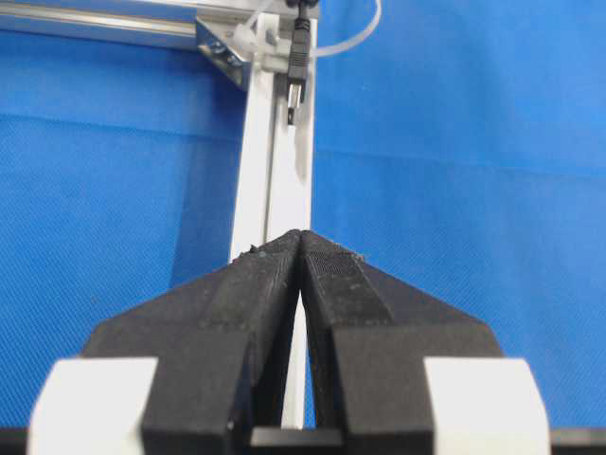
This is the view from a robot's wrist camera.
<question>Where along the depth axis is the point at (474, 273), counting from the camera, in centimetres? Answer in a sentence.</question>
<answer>The camera is separated from the point at (474, 273) by 25.5cm.</answer>
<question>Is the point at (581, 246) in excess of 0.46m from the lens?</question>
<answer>No.</answer>
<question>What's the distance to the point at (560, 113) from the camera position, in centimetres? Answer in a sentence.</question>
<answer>From the viewpoint of this photo, the point at (560, 113) is 31.9cm away.</answer>
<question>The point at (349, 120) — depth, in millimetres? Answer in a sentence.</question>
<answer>The distance between the lens and the point at (349, 120) is 297mm.</answer>
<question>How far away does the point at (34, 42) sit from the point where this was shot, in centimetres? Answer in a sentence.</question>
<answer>Relative to the camera, the point at (34, 42) sits at a depth of 29.9cm.</answer>
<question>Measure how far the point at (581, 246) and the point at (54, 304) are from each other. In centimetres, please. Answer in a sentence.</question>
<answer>A string stretched from the point at (581, 246) to the point at (54, 304) would measure 22.4cm.</answer>
